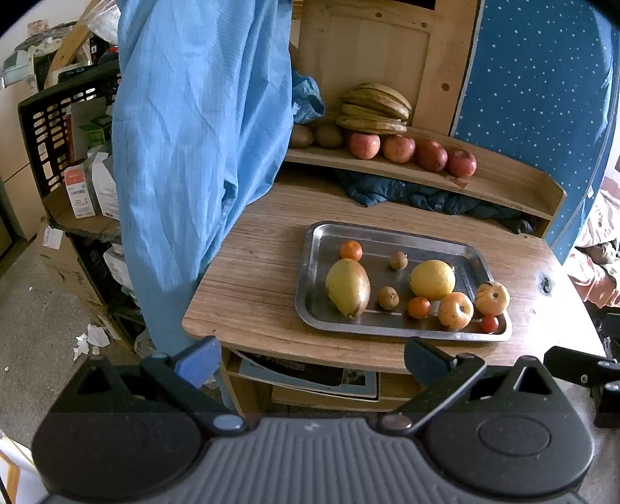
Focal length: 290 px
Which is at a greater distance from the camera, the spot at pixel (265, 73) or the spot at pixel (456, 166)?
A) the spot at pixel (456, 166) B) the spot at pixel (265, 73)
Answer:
A)
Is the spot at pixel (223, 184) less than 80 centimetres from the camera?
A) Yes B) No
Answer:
A)
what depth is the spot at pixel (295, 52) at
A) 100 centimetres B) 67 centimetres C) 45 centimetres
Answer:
C)
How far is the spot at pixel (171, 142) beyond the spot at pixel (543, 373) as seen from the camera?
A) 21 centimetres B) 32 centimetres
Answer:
A)
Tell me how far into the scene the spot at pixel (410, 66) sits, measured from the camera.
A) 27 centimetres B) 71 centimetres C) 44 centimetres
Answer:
C)
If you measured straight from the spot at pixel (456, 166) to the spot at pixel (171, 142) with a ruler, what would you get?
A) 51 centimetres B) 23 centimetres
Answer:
A)
